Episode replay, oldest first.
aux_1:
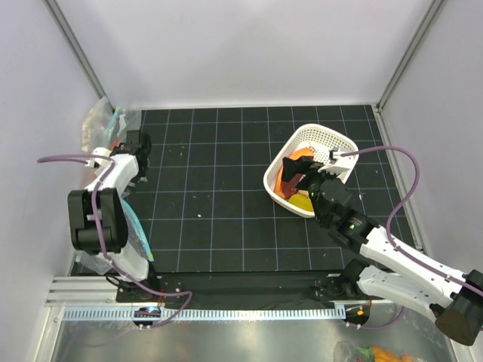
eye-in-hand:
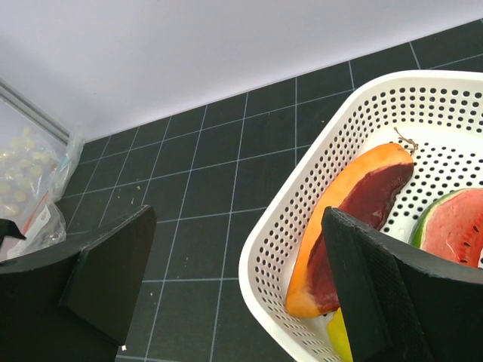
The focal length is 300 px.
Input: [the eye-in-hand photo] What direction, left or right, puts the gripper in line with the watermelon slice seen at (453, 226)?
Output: Right
